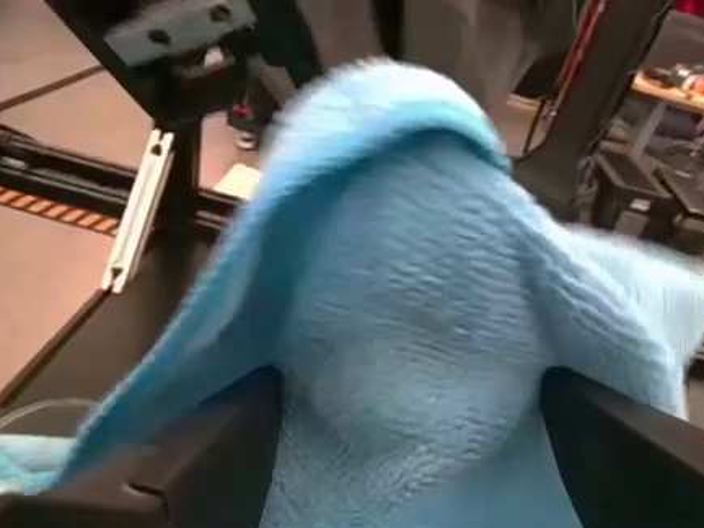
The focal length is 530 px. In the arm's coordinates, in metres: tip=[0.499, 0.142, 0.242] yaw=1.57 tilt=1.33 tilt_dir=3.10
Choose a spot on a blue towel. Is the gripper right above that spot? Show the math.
Blue towel: at (398, 284)
Spot straight below the gripper: (418, 387)
Error right in the picture ≈ -0.010 m
Error up in the picture ≈ -0.005 m, ignoring height (the point only appears above the landing spot because of the viewpoint)
Picture right, in the arm's axes = (cos(yaw), sin(yaw)) = (cos(1.57), sin(1.57)) = (0.001, 1.000)
Picture up, in the arm's axes = (-sin(yaw), cos(yaw)) = (-1.000, 0.001)
Move = error right × picture right + error up × picture up = -0.010 × (0.001, 1.000) + (-0.005) × (-1.000, 0.001) = (0.005, -0.010) m
New position = tip + move = (0.499, 0.142) + (0.005, -0.010) = (0.504, 0.132) m
Distance to move = √(0.005² + (-0.010)²) = 0.011 m
Lined up (within 0.02 m)? 0.011 < 0.02, so yes
